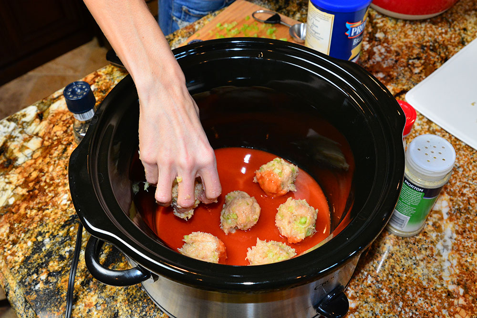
distance between the morton salt shaker at pixel (421, 183) and the metal measuring spoon at pixel (276, 19): 363 mm.
range to the morton salt shaker at pixel (421, 183): 627 mm.
the chicken meatball at pixel (203, 247) observed depth: 627 mm.
farther from viewpoint the metal measuring spoon at pixel (276, 19) vs the red jar lid at pixel (409, 116): The metal measuring spoon.
depth difference (pixel (399, 50) farther than pixel (316, 192)): 149 mm.
distance from camera to the blue canister lid at pixel (79, 97): 693 mm.
pixel (246, 104) range from camera: 712 mm.
